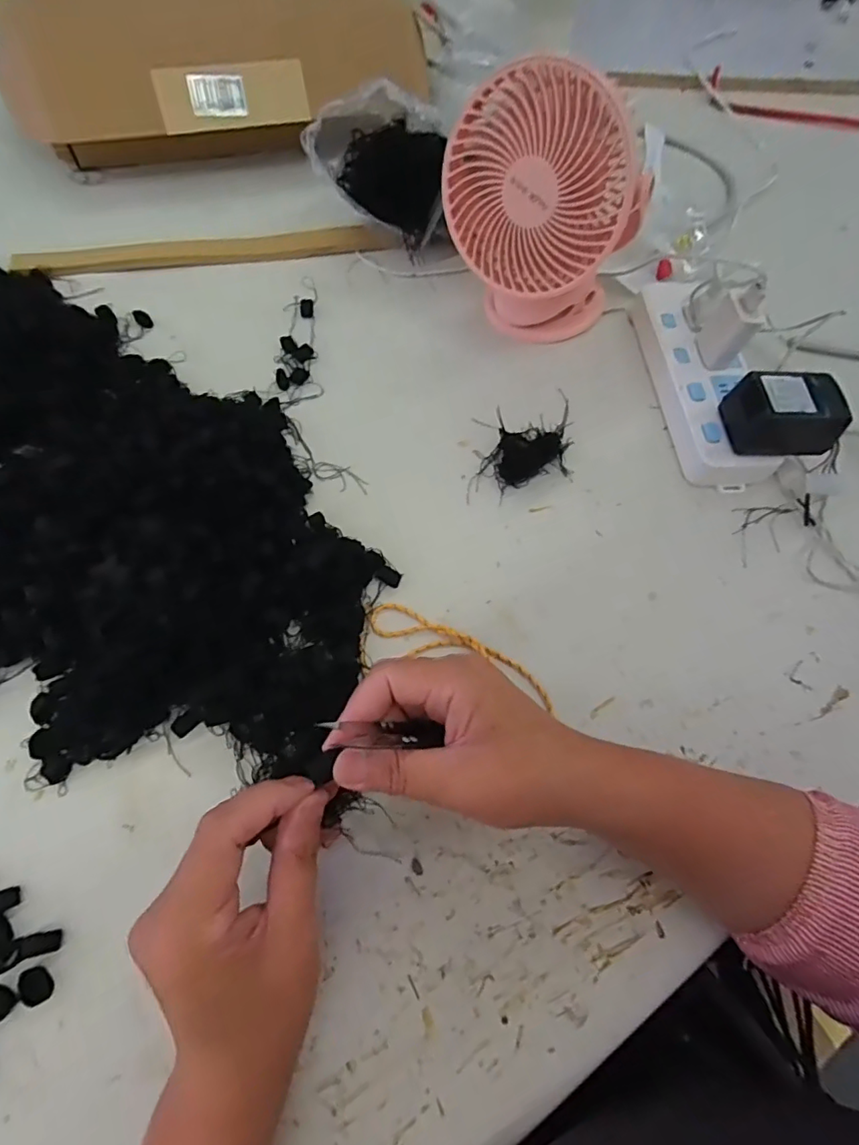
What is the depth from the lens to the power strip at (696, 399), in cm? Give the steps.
Opposite edges: (662, 282), (740, 489)
Physical span across the line of sight: about 19.5 cm
Apparent span = sqrt((740 - 662)^2 + (489 - 282)^2) = 221 px
Focal length: about 530 px
Distance from the camera = focal length * physical span / apparent span = 530 * 19.5 / 221 = 46.8 cm
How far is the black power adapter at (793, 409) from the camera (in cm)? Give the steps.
Opposite edges: (719, 414), (852, 414)
Physical span across the line of sight: about 10.0 cm
Apparent span = 852 - 719 = 133 px
Distance from the camera = focal length * physical span / apparent span = 530 * 10.0 / 133 = 39.8 cm
